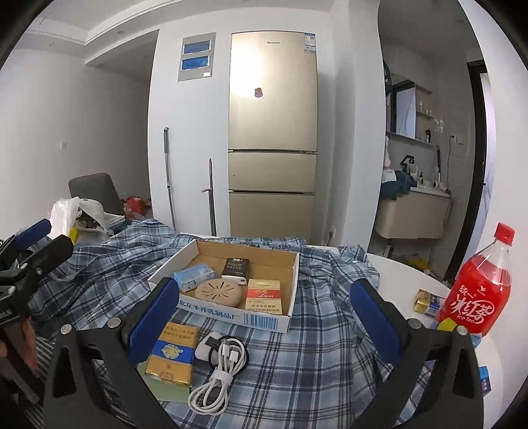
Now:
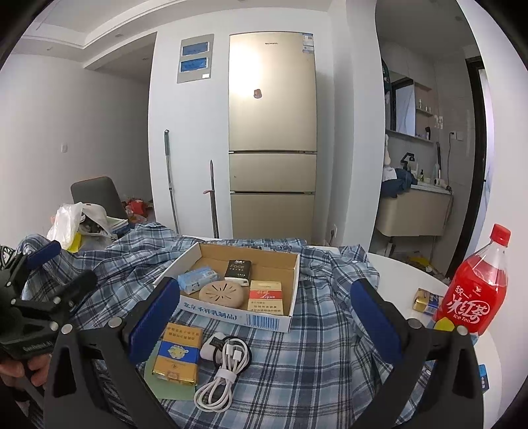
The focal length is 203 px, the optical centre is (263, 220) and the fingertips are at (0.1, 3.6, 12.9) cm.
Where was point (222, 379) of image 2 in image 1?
[218, 381]
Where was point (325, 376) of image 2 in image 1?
[325, 378]
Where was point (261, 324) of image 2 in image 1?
[259, 323]
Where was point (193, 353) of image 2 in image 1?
[188, 353]
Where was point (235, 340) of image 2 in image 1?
[231, 340]
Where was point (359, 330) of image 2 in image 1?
[360, 331]
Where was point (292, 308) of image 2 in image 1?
[291, 308]
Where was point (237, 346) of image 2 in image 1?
[233, 346]
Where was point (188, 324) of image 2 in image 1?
[183, 323]
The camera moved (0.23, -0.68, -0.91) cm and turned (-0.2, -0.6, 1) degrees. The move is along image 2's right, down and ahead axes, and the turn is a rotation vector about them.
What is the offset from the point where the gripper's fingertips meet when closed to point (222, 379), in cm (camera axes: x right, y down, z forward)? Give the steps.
In image 1: (218, 381)
Lens distortion: too large to triangulate
Estimated depth ≈ 18.2 cm
Right of the camera ≈ -4.8 cm
Down from the camera ≈ 18.9 cm
From the fingertips = (right, down, depth) - fingertips = (-4.8, 18.9, 18.2) - (0.1, 3.6, 12.9) = (-4.9, 15.3, 5.3) cm
If I closed now, would that point be between the fingertips? no
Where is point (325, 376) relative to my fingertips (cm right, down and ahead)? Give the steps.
In image 1: (325, 378)
Lens distortion: too large to triangulate
Estimated depth ≈ 19.5 cm
Right of the camera ≈ 8.0 cm
Down from the camera ≈ 20.0 cm
From the fingertips = (right, down, depth) - fingertips = (8.0, 20.0, 19.5) - (0.1, 3.6, 12.9) = (7.9, 16.4, 6.6) cm
If I closed now, would that point be between the fingertips? no
